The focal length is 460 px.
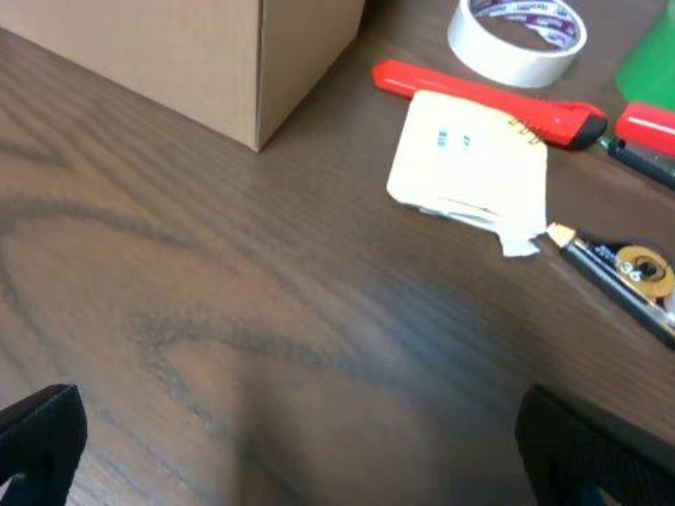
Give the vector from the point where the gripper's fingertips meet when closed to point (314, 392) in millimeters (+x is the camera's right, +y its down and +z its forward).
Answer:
(-2, 24, 96)

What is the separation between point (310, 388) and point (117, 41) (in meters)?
0.205

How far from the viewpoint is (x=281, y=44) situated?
0.216m

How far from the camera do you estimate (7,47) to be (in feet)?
0.857

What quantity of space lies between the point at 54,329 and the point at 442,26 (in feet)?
1.075

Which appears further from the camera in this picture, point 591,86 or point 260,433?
point 591,86

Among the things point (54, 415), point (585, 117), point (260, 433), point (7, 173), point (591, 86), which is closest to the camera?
point (54, 415)

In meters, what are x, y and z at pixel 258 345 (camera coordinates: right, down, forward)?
(-0.035, 0.040, 0.196)

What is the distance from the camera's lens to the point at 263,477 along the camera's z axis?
170 millimetres

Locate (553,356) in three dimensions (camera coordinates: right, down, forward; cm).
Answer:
(9.9, 4.8, 22.0)

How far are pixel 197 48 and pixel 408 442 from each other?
7.94 inches

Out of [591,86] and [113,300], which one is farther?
[591,86]

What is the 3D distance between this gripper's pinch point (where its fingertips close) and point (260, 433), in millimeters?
94

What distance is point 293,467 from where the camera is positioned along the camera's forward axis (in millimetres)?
174

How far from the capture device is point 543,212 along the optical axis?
246 mm

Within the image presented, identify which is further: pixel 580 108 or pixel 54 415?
pixel 580 108

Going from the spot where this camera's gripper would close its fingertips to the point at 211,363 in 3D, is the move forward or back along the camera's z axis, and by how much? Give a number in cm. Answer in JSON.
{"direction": "forward", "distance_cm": 9.4}

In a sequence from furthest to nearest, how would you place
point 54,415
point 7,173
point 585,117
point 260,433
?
point 585,117 → point 7,173 → point 260,433 → point 54,415

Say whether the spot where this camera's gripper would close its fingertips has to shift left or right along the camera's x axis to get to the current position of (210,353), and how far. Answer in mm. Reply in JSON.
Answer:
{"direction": "left", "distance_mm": 46}

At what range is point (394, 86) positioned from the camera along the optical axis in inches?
11.46

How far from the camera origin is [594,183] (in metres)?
0.285

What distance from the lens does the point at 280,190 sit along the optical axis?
241 mm

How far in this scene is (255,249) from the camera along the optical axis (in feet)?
0.721

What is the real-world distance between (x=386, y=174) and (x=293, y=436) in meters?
0.148

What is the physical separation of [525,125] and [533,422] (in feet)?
0.768

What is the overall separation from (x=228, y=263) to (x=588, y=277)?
18.3 centimetres

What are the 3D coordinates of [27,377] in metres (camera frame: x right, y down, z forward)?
(-0.124, 0.050, 0.171)
